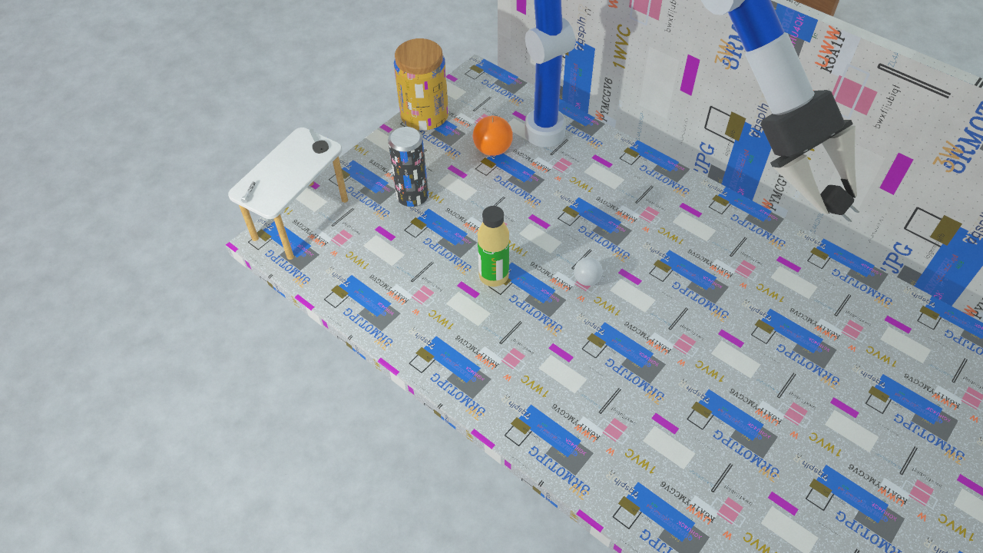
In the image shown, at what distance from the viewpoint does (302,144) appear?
126.9 cm

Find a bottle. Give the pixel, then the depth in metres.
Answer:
[493,247], 1.168 metres

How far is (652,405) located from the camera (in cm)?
112.2

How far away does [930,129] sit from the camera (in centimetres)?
114.9

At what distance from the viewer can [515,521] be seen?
1.76 meters

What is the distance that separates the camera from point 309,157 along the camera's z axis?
4.112 feet

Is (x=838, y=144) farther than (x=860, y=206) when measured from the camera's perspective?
No

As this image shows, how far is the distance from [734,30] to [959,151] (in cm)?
36.4

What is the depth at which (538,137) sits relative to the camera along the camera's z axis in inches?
55.14

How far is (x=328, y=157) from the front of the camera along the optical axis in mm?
1252

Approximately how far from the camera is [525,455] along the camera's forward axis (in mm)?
1079

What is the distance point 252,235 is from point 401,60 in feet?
1.23

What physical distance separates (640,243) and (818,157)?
1.039 feet

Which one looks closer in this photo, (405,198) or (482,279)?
(482,279)

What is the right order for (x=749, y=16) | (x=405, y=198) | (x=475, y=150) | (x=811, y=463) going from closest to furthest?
1. (x=749, y=16)
2. (x=811, y=463)
3. (x=405, y=198)
4. (x=475, y=150)

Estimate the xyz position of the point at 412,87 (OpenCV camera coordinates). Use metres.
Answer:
(-0.131, -0.315, 1.366)

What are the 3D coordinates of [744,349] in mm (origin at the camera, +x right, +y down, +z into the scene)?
(362, 105, 1173)

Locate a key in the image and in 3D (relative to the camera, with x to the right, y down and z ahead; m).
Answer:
[318, 144], at (-0.267, -0.204, 1.265)

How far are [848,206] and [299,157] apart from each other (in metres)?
0.78
